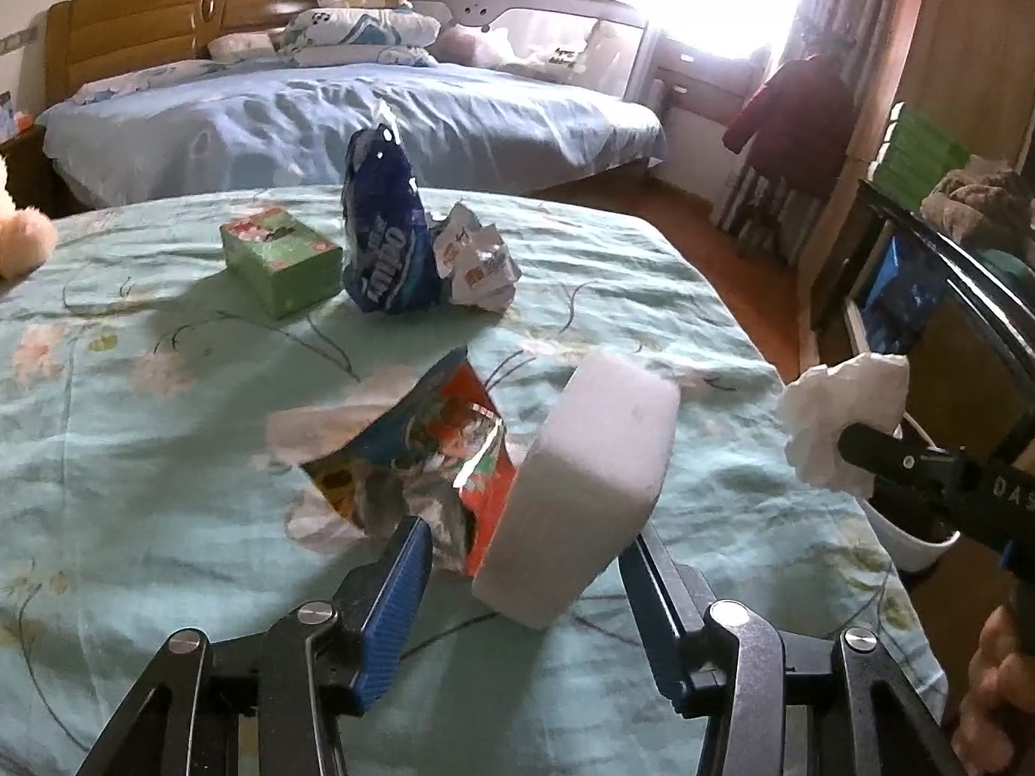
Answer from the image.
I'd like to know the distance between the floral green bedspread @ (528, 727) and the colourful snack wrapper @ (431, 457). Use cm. Approximately 9.1 centimeters
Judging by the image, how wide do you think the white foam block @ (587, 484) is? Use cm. Approximately 2.9 centimeters
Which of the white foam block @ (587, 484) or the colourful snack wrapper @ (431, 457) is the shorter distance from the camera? The white foam block
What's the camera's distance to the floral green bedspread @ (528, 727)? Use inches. Approximately 4.7 inches
